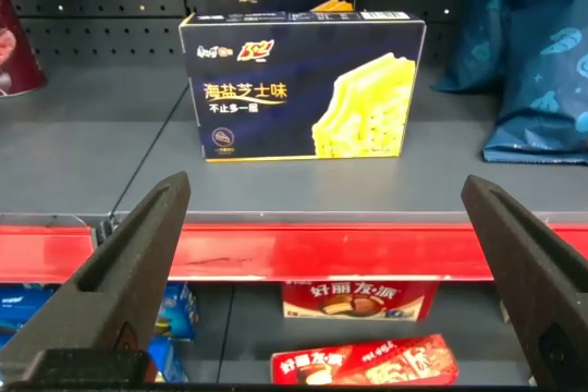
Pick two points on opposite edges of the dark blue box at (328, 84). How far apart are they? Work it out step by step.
Physical span ≈ 15.7 cm
Opposite edges: (190, 88), (414, 82)
Span in pixels = sqrt((414 - 190)^2 + (88 - 82)^2) = 224 px
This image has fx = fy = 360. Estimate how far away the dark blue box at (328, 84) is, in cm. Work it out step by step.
Distance = focal length * physical span / span in pixels = 360 * 15.7 / 224 = 25.2 cm
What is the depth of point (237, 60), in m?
0.237
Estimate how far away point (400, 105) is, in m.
0.259
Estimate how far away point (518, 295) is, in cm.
9.2
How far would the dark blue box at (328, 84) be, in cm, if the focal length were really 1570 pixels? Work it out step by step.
Distance = focal length * physical span / span in pixels = 1570 * 15.7 / 224 = 110.0 cm
